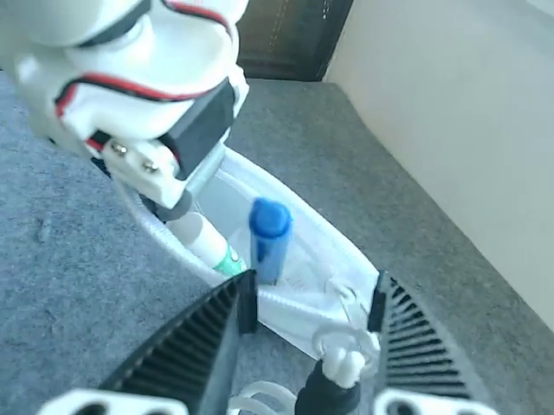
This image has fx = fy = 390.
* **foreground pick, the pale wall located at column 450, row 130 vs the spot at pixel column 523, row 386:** the spot at pixel column 523, row 386
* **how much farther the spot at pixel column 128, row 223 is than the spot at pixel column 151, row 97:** 22.8 centimetres
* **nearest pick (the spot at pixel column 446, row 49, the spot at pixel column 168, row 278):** the spot at pixel column 168, row 278
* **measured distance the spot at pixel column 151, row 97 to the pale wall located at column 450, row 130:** 46.8 centimetres
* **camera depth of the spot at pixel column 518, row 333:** 40.2 centimetres
